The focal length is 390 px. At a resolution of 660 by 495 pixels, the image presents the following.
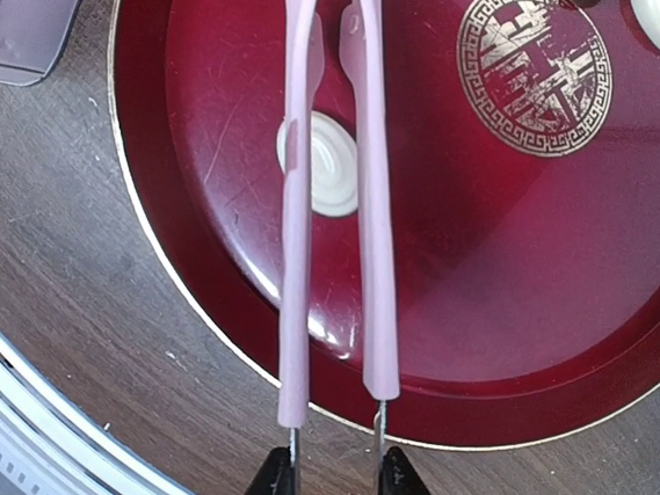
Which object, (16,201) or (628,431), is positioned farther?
(628,431)

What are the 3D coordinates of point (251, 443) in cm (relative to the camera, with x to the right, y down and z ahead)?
(-3.8, 9.3, 16.9)

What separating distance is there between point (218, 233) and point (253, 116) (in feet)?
0.14

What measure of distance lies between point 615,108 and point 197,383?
21.4cm

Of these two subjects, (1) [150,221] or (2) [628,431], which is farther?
(2) [628,431]

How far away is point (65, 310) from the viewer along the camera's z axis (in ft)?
0.50

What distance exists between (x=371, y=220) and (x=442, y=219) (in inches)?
2.47

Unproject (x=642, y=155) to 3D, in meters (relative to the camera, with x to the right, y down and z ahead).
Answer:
(0.135, -0.040, 0.130)

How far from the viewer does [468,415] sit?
0.488 ft

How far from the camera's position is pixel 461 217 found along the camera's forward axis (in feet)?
0.46

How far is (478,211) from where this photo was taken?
13.8 centimetres

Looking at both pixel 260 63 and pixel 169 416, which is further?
pixel 169 416

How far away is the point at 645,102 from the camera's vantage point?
0.408ft

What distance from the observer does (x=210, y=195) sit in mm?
137

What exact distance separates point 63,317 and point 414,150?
0.17 meters

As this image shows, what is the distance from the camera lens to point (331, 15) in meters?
0.12

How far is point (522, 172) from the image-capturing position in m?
0.13

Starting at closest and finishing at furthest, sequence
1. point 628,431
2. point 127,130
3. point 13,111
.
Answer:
1. point 127,130
2. point 13,111
3. point 628,431

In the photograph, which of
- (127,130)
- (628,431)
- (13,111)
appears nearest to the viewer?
(127,130)

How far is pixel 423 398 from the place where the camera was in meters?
0.15

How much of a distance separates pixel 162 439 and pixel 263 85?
0.17 m

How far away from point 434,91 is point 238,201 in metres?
0.08

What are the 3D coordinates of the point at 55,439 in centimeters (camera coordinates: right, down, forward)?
(-16.3, 11.3, 17.4)
